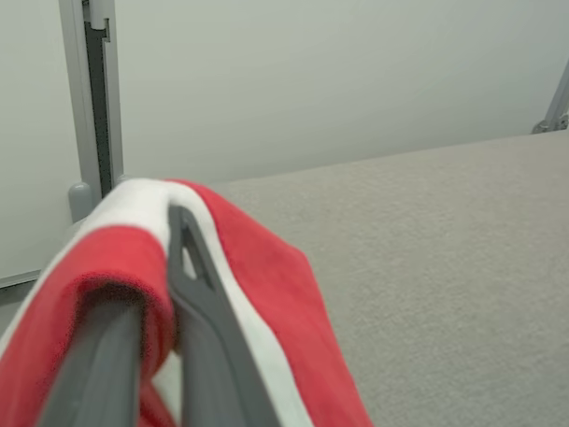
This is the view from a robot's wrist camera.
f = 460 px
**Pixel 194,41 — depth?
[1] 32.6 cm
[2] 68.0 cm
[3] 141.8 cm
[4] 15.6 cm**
2

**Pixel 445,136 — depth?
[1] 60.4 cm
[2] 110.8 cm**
2

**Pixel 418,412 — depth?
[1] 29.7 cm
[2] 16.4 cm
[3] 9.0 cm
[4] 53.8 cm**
1

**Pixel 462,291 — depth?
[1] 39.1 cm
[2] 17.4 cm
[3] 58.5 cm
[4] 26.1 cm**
1

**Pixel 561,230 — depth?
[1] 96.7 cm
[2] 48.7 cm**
2

